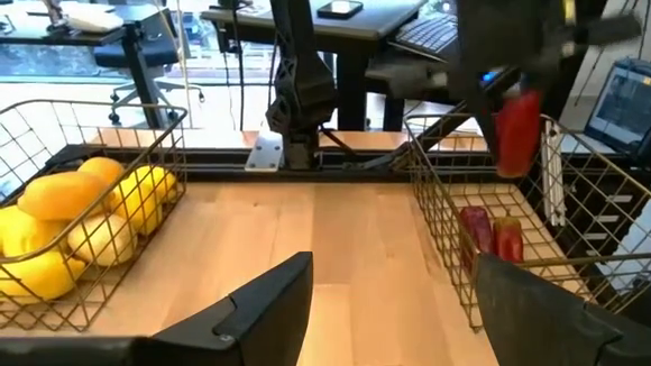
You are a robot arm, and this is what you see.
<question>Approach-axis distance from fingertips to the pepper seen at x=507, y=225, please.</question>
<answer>Around 31.9 cm to go.</answer>
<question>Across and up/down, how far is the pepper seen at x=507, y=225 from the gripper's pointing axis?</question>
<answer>Move the gripper 16.9 cm to the right and 12.1 cm down.</answer>
